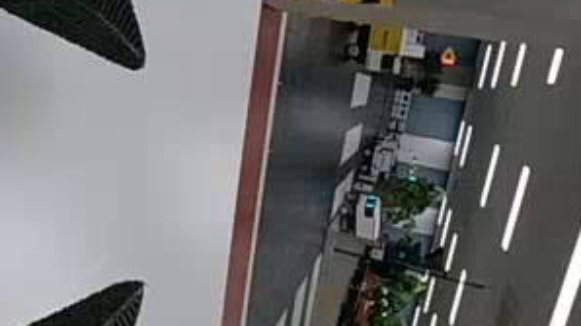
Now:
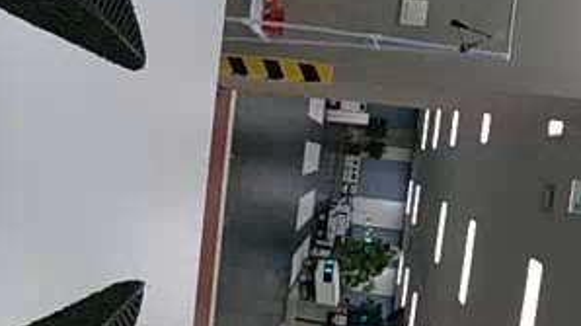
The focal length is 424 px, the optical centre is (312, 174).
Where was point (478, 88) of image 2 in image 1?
[562, 17]
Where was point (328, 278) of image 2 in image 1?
[369, 213]
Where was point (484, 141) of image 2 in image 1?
[551, 82]
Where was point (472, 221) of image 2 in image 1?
[526, 168]
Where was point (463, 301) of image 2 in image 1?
[505, 247]
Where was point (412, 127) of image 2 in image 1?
[470, 63]
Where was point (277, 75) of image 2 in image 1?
out of view
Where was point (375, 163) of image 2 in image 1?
[426, 100]
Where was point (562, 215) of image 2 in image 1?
out of view
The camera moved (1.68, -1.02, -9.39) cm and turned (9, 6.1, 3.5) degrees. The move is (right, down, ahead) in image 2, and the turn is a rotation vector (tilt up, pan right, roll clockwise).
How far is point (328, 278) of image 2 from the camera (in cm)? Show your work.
In image 1: (369, 213)
Lens distortion: small
Corrected for the turn = (369, 213) rotated by (-9, -6.1, -3.5) degrees = (329, 279)
Parallax in x = 329 − 328 = 1 px, too small to triangulate
Estimated depth ≈ 763.4 cm
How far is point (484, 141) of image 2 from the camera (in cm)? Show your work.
In image 1: (551, 82)
Lens distortion: small
Corrected for the turn = (551, 82) rotated by (-9, -6.1, -3.5) degrees = (487, 141)
Parallax in x = 487 − 484 = 3 px, too small to triangulate
Estimated depth ≈ 642.7 cm
